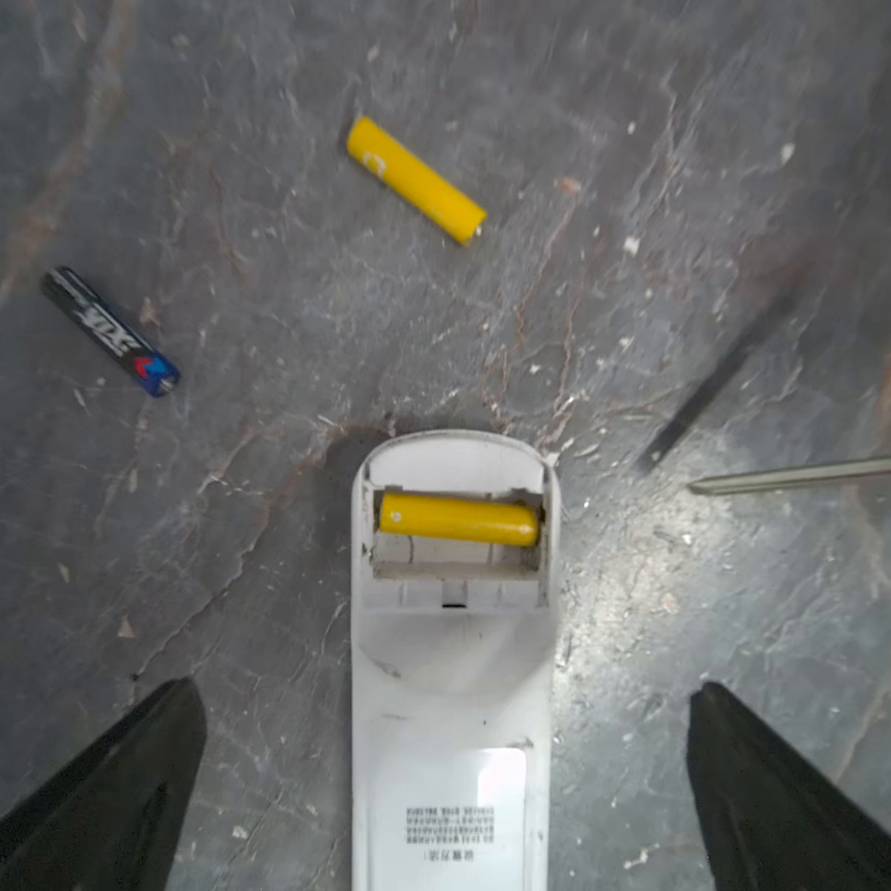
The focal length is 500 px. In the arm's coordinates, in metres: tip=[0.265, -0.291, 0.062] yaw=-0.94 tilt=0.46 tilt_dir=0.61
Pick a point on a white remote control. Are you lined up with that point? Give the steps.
White remote control: at (451, 695)
Where the gripper would land: (432, 631)
Offset right in the picture ≈ 0.005 m
Offset up in the picture ≈ -0.017 m
Picture right, in the arm's axes = (cos(yaw), sin(yaw)) = (cos(-0.94), sin(-0.94)) = (0.590, -0.808)
Picture up, in the arm's axes = (-sin(yaw), cos(yaw)) = (0.808, 0.590)
Move = offset right · picture right + offset up · picture up = 0.005 · (0.590, -0.808) + (-0.017) · (0.808, 0.590) = (-0.011, -0.014) m
Target = tip + move = (0.265, -0.291) + (-0.011, -0.014) = (0.254, -0.305) m
Distance to move = √((-0.011)² + (-0.014)²) = 0.018 m
Lined up (within 0.02 m)? 0.018 < 0.02, so yes
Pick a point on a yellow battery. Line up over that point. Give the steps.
Yellow battery: at (415, 180)
Where the gripper would land: (432, 631)
Offset right in the picture ≈ -0.005 m
Offset up in the picture ≈ 0.117 m
Picture right, in the arm's axes = (cos(yaw), sin(yaw)) = (cos(-0.94), sin(-0.94)) = (0.590, -0.808)
Picture up, in the arm's axes = (-sin(yaw), cos(yaw)) = (0.808, 0.590)
Move = offset right · picture right + offset up · picture up = -0.005 · (0.590, -0.808) + 0.117 · (0.808, 0.590) = (0.092, 0.073) m
Target = tip + move = (0.265, -0.291) + (0.092, 0.073) = (0.357, -0.218) m
Distance to move = √(0.092² + 0.073²) = 0.117 m
Lined up before the move (within 0.02 m)? 0.117 ≥ 0.02, so no
